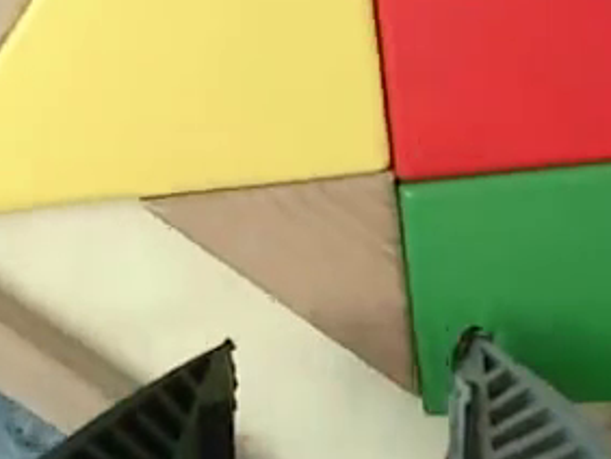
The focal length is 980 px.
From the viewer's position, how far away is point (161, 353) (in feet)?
0.480

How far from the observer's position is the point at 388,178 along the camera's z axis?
128 mm

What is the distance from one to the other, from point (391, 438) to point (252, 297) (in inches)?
1.24

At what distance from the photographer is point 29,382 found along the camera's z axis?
0.472 ft

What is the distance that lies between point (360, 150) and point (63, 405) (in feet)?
0.196

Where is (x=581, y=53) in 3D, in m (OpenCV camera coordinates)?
(0.034, -0.021, 0.120)

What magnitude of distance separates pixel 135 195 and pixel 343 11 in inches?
1.46

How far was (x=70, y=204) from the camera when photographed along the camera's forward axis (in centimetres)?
13.4

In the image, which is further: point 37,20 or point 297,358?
point 297,358

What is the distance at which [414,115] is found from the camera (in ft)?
0.407

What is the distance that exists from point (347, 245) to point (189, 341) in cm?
3.0

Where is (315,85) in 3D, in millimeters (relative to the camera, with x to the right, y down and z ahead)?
(1, -18, 124)

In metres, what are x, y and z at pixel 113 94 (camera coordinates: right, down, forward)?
(-0.025, -0.018, 0.126)

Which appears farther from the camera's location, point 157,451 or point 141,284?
point 141,284

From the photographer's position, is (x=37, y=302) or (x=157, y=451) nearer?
(x=157, y=451)

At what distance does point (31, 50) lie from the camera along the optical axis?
125 mm

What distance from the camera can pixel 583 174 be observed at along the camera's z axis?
0.414 feet

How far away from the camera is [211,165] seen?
0.422 feet

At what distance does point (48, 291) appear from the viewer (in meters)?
0.142
